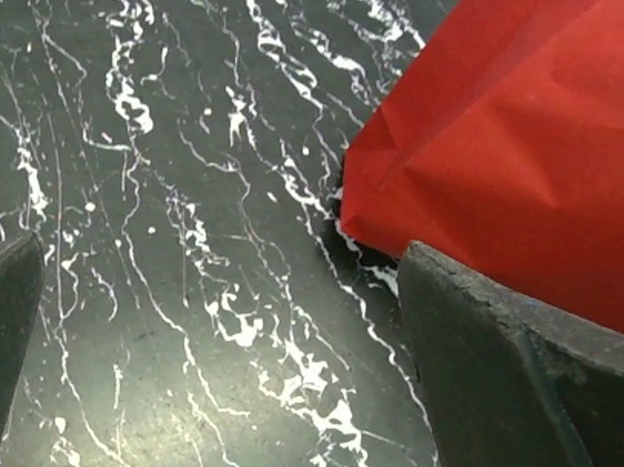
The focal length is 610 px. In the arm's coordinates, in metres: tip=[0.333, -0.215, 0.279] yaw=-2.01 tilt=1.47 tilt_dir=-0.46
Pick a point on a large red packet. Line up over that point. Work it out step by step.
Large red packet: pixel (547, 145)
Where the gripper would land: (124, 450)
Error right in the picture ~ 0.206 m
Error up in the picture ~ 0.135 m
Picture right, in the arm's axes = (cos(yaw), sin(yaw)) = (cos(-2.01), sin(-2.01)) = (-0.425, -0.905)
Picture up, in the arm's axes = (-sin(yaw), cos(yaw)) = (0.905, -0.425)
Move = error right * picture right + error up * picture up = 0.206 * (-0.425, -0.905) + 0.135 * (0.905, -0.425) = (0.035, -0.244) m
Target = tip + move = (0.333, -0.215) + (0.035, -0.244) = (0.368, -0.459) m
Distance to move = sqrt(0.035**2 + (-0.244)**2) = 0.246 m
Lined up already (within 0.02 m)? 0.246 >= 0.02, so no
